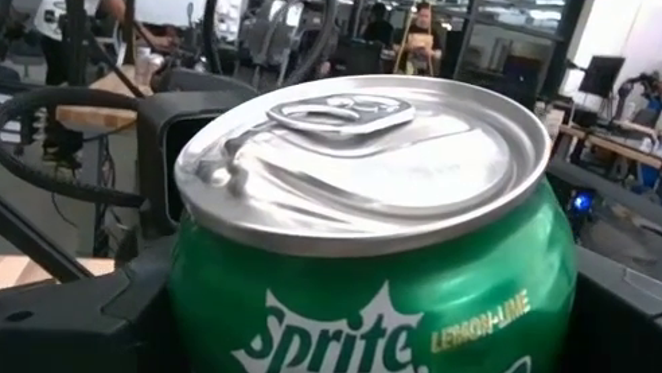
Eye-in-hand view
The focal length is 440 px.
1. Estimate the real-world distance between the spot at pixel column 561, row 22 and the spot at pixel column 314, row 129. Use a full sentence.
The Euclidean distance from the spot at pixel column 561, row 22 to the spot at pixel column 314, row 129 measures 4.779 m.
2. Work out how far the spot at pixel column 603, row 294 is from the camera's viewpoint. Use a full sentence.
The z-distance from the camera to the spot at pixel column 603, row 294 is 0.068 m.
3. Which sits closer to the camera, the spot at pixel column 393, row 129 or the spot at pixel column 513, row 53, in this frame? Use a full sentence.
Out of the spot at pixel column 393, row 129 and the spot at pixel column 513, row 53, closest to the camera is the spot at pixel column 393, row 129.
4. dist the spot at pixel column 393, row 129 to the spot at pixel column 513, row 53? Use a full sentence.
A string stretched from the spot at pixel column 393, row 129 to the spot at pixel column 513, row 53 would measure 4.525 m.
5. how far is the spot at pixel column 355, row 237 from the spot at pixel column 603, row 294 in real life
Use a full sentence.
The distance separating the spot at pixel column 603, row 294 and the spot at pixel column 355, row 237 is roughly 0.045 m.
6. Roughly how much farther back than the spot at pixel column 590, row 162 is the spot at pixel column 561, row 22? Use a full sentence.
Along the optical axis, the spot at pixel column 561, row 22 is offset behind the spot at pixel column 590, row 162 by 0.760 m.
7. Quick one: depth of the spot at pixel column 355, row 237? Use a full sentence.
In camera coordinates, the spot at pixel column 355, row 237 has a depth of 0.049 m.
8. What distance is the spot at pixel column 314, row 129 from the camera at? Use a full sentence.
The spot at pixel column 314, row 129 has a depth from the camera of 0.069 m.
